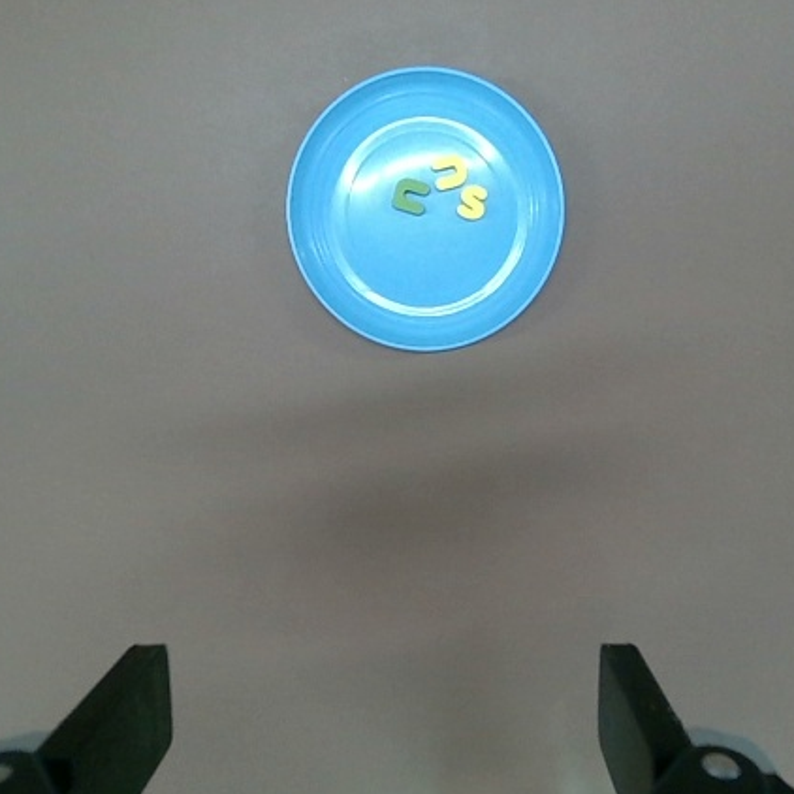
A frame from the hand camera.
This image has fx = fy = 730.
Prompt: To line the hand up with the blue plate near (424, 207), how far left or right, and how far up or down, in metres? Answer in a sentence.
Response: Translate 0.003 m to the right and 0.158 m up.

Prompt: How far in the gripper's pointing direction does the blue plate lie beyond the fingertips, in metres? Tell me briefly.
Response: 0.383 m from the fingertips.

